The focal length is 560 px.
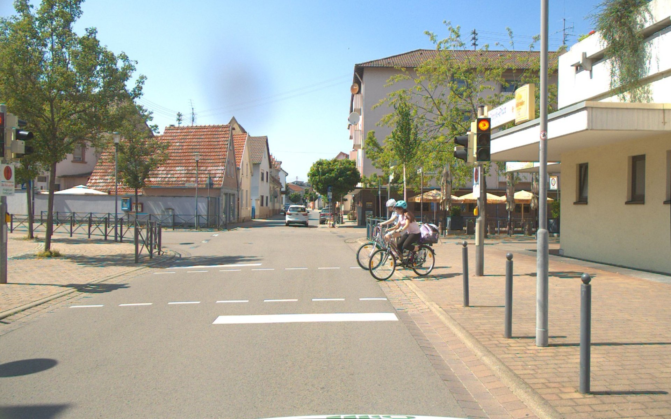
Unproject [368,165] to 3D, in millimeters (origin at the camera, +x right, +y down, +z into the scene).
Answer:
(2225, -3104, 45241)

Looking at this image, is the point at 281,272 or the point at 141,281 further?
the point at 281,272

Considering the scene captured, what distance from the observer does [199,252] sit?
65.3 ft

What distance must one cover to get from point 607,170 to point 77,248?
57.3 feet

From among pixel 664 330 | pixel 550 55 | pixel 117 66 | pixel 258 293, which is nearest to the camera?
pixel 550 55

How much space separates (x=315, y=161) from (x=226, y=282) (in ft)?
107

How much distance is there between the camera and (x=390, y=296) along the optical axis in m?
9.08

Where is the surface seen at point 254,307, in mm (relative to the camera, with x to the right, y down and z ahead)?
(-1249, 1412, 8204)

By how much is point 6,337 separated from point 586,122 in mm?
9739

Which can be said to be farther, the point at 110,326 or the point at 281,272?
the point at 281,272

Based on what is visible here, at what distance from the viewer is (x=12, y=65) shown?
1477 cm

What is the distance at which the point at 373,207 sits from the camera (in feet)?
148

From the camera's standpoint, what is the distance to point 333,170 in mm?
42499

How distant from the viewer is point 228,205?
147 ft

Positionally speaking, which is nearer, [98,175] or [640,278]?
[640,278]

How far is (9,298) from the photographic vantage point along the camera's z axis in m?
9.32

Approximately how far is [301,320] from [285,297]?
69.4 inches

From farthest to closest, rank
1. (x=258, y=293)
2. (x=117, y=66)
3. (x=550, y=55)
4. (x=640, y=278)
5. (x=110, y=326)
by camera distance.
(x=117, y=66)
(x=640, y=278)
(x=258, y=293)
(x=110, y=326)
(x=550, y=55)

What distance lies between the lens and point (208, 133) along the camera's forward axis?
45.5 metres

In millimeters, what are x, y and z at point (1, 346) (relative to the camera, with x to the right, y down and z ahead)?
(-3842, 1520, 6394)

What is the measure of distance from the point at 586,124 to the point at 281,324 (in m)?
6.80

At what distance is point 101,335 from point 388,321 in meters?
3.49

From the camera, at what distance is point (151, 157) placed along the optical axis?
39249 mm
